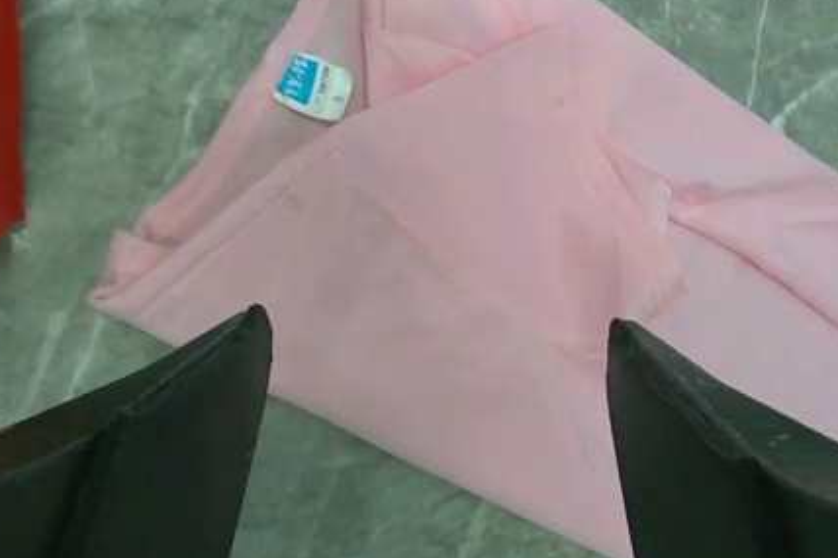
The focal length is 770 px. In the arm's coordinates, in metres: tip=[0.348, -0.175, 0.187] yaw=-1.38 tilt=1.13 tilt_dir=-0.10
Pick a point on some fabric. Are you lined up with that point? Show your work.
Fabric: pixel (529, 179)
Spot straight below the gripper: (221, 348)
Gap right in the picture ≈ 0.138 m
Gap up in the picture ≈ 0.084 m
Picture right, in the arm's axes = (cos(yaw), sin(yaw)) = (cos(-1.38), sin(-1.38)) = (0.190, -0.982)
Picture up, in the arm's axes = (-sin(yaw), cos(yaw)) = (0.982, 0.190)
Move = gap right × picture right + gap up × picture up = 0.138 × (0.190, -0.982) + 0.084 × (0.982, 0.190) = (0.109, -0.120) m
Target = tip + move = (0.348, -0.175) + (0.109, -0.120) = (0.457, -0.295) m
Length of the move = √(0.109² + (-0.120)²) = 0.162 m
Lined up (within 0.02 m)? 0.162 ≥ 0.02, so no
